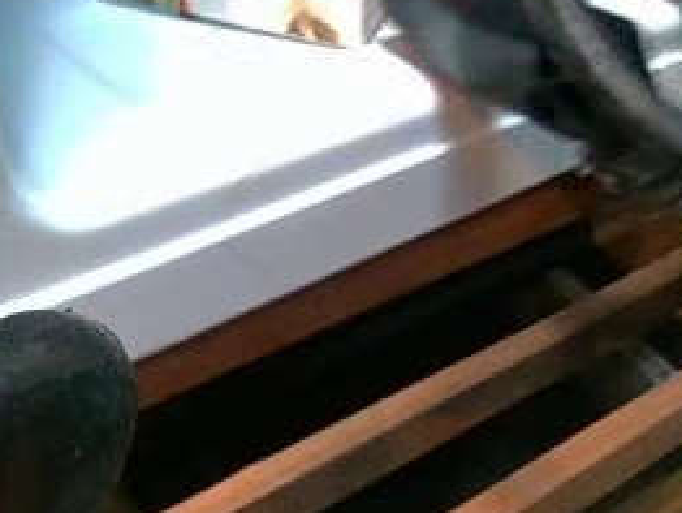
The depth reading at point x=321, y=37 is 24 cm.
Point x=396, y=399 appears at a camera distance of 25 cm.
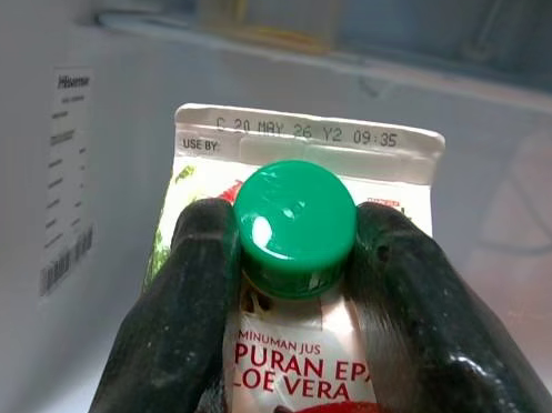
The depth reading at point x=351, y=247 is 9 cm.
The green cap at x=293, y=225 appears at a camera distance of 9 cm.
